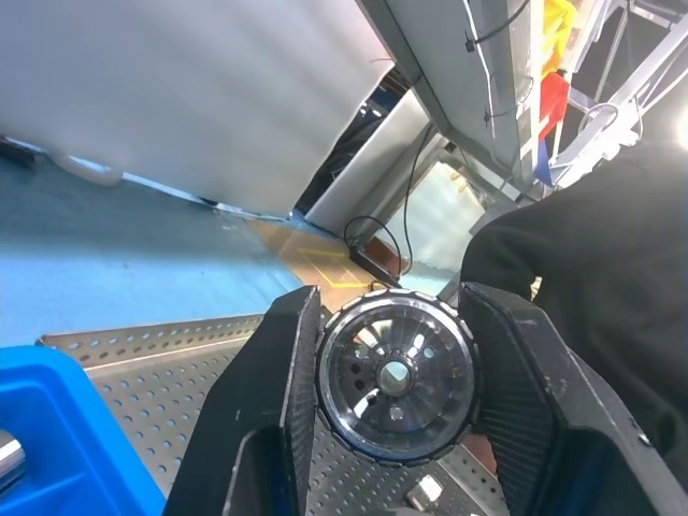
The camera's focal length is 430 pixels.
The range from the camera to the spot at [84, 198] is 503 millimetres.
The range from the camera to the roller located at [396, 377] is 82 millimetres.
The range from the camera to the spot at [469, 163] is 1229 millimetres.
